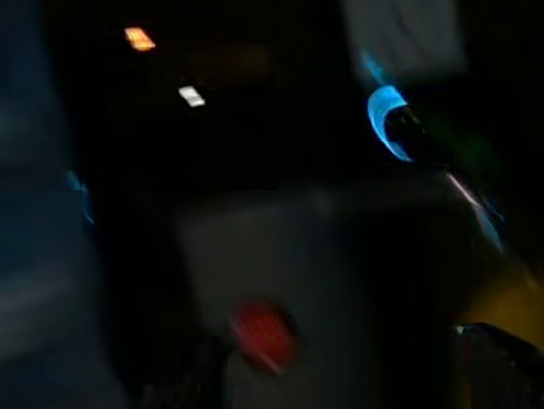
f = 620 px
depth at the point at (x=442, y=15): 0.47 m
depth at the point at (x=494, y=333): 0.10 m
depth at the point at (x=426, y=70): 0.48 m
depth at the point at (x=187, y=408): 0.08 m
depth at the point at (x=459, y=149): 0.42 m
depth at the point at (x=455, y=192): 0.32 m
